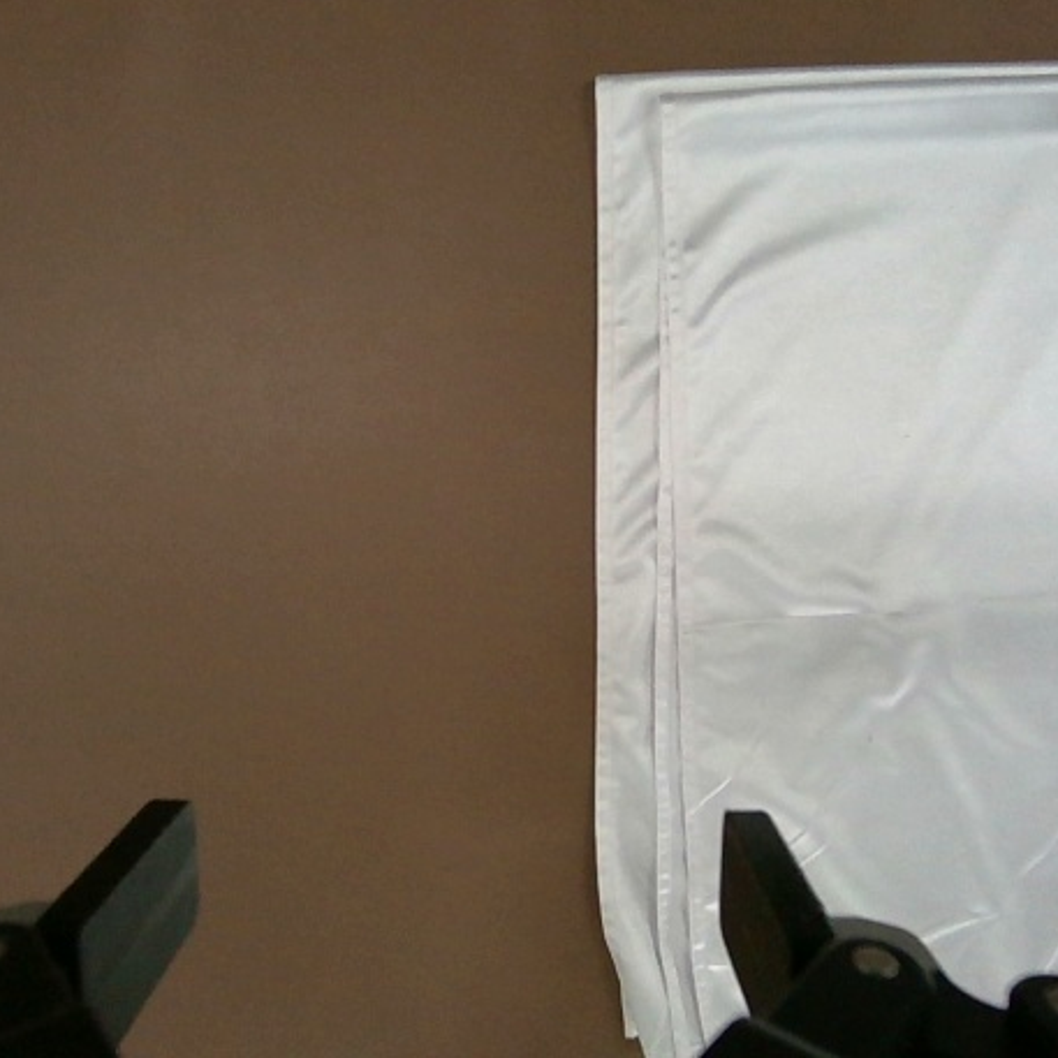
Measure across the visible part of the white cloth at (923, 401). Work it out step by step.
Actual span ≈ 59.9 cm
Opposite edges: (923, 70), (923, 934)
Apparent span = 934 − 70 = 864 px
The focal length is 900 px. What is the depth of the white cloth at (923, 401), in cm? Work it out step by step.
Distance = focal length × actual span / apparent span = 900 × 59.9 / 864 = 62.4 cm
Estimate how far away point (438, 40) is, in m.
0.594
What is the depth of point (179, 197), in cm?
60.5
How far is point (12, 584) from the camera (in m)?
0.630
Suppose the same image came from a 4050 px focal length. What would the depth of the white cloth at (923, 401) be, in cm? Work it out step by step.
Distance = focal length × actual span / apparent span = 4050 × 59.9 / 864 = 280.8 cm
